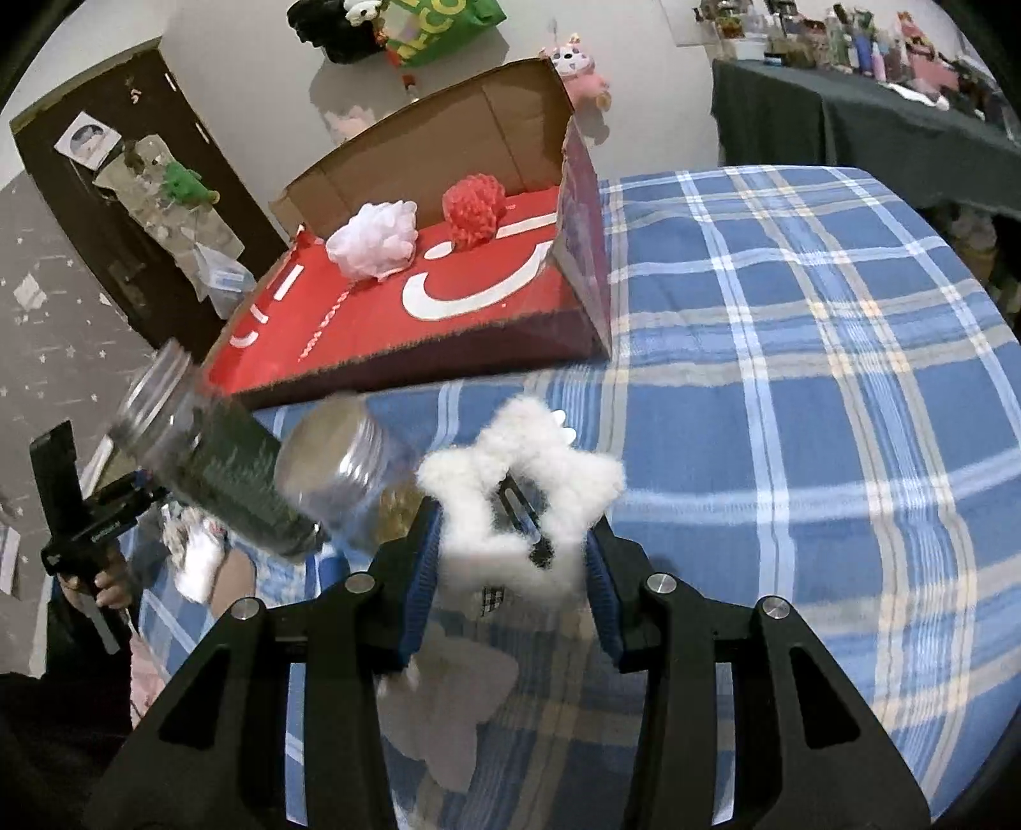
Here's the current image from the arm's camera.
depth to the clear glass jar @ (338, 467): 0.101 m
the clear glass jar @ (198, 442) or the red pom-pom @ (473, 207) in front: the clear glass jar
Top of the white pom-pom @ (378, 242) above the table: 0.063 m
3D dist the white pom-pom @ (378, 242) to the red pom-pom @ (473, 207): 0.092 m
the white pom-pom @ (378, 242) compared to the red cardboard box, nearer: the red cardboard box
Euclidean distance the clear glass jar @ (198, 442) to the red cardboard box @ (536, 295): 0.205 m
